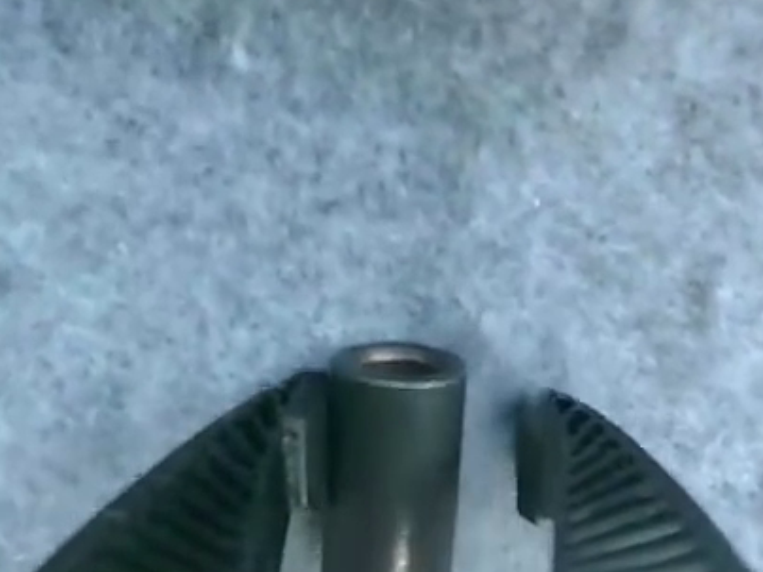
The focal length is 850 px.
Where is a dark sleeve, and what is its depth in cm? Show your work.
Pixel: (391, 484)
Opposite edges: (326, 481), (458, 494)
Size in the image = √((458 - 326)² + (494 - 481)²) = 133 px
Real size ≈ 1.7 cm
Distance = focal length · real size / size in the image = 850 · 1.7 / 133 = 10.9 cm
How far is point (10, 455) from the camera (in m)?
0.119
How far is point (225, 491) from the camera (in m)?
0.096
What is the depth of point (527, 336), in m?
0.118
